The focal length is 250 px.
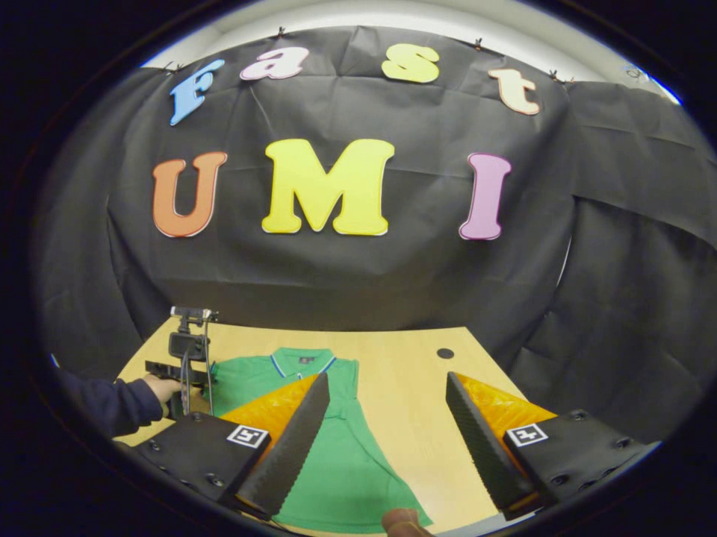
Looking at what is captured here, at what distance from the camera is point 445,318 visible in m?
0.79

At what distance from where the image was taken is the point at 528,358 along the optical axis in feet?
2.58

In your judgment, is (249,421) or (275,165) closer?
(249,421)

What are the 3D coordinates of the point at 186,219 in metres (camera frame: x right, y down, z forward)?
(-0.563, -0.181, 0.612)

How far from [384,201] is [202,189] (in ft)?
1.88

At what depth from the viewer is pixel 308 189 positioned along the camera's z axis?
63.1cm

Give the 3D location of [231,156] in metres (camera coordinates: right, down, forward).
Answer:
(-0.398, -0.385, 0.584)

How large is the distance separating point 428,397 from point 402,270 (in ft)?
1.35

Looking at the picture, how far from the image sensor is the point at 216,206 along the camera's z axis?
622 millimetres

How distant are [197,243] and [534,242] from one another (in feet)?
3.70

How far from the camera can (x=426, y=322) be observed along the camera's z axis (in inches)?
31.02

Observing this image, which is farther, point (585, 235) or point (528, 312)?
point (528, 312)

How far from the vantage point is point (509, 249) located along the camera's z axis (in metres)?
0.69

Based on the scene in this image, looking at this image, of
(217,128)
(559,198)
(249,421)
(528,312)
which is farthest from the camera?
(528,312)

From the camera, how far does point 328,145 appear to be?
59.5 cm

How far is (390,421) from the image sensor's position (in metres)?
0.41

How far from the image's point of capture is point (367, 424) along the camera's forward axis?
40.2 cm

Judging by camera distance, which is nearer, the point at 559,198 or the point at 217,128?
the point at 217,128

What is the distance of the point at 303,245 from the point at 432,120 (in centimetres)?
57.7

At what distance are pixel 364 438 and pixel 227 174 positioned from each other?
33.26 inches

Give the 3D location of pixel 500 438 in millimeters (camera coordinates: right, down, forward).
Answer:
(53, 76, 58)

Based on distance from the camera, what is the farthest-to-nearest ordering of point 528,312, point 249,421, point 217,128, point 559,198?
point 528,312
point 559,198
point 217,128
point 249,421

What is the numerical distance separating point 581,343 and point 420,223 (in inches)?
31.66
